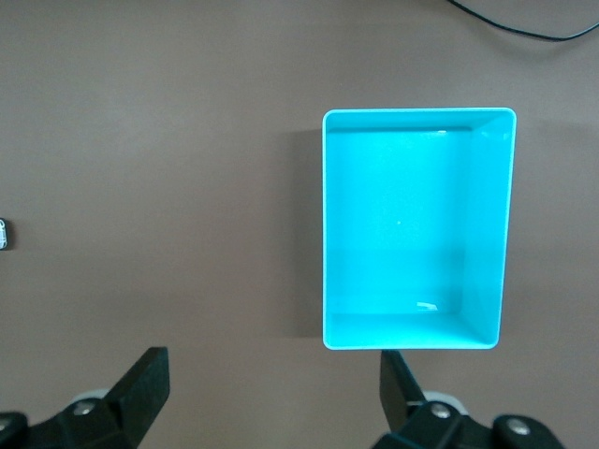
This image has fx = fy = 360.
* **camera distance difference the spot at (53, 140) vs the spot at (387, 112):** 105 mm
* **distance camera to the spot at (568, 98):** 539 mm
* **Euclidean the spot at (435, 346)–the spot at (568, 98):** 420 mm
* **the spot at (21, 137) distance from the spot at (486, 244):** 727 mm
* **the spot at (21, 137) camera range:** 565 mm
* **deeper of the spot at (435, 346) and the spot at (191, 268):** The spot at (191, 268)
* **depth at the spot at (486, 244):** 515 mm
